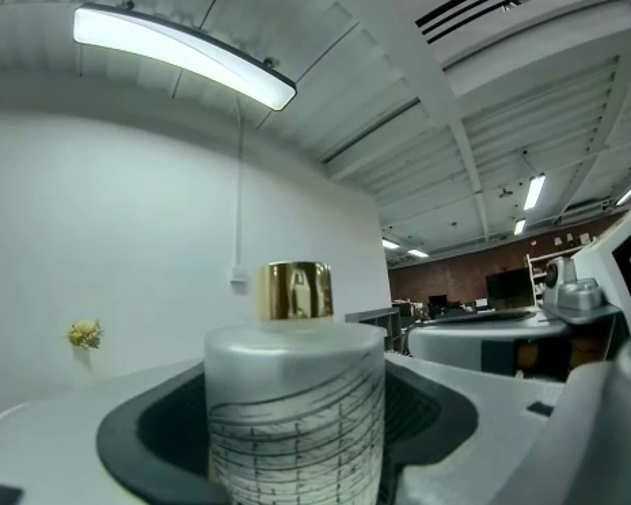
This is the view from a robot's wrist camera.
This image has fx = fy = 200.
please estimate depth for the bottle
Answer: 6.2 centimetres
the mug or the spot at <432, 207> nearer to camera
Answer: not in frame
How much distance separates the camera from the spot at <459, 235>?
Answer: 449.8 centimetres
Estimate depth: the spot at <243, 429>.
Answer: 6.5 centimetres
